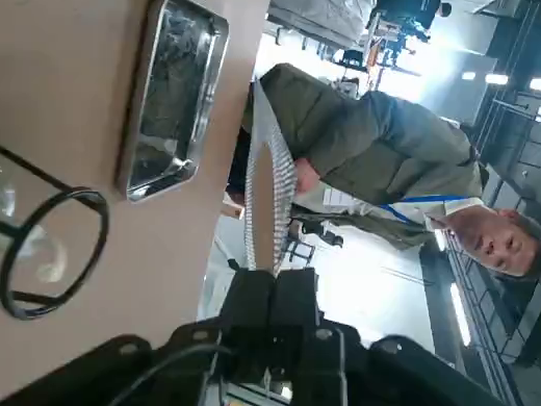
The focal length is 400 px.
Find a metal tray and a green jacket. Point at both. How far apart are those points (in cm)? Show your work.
Metal tray: pixel (185, 43), depth: about 55.2 cm
Green jacket: pixel (379, 147), depth: about 104.8 cm
Offset in the image plane: about 38.3 cm
Depth offset = 104.8 - 55.2 = 49.6 cm
Total distance = sqrt(offset in the image plane^2 + depth offset^2) = sqrt(38.3^2 + 49.6^2) = 62.7 cm
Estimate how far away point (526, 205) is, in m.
5.324
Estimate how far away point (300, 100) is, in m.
1.059
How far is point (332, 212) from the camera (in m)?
1.176
